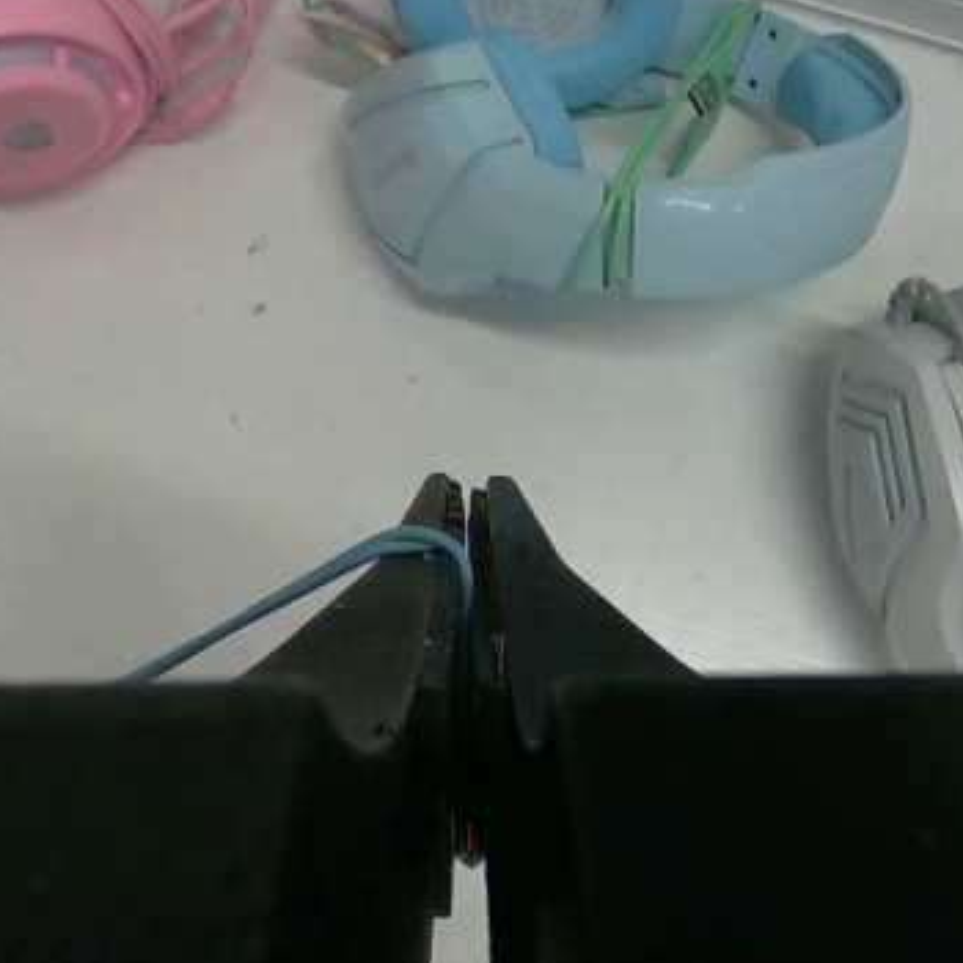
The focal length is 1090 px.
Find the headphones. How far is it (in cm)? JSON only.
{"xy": [551, 12], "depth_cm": 43.2}
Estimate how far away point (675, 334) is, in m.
0.443
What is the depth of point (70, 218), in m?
0.456
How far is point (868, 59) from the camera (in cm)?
41.4
